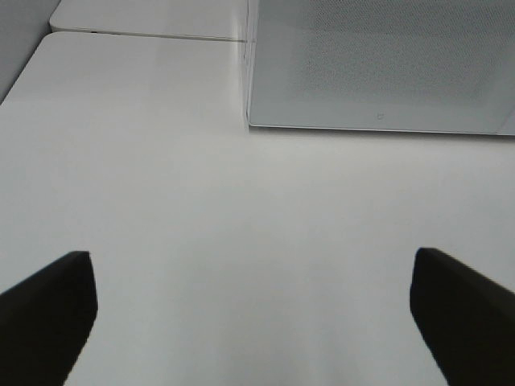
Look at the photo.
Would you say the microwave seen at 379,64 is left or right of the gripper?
right

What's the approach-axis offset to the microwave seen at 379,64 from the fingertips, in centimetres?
34.7

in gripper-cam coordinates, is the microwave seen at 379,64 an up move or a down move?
up

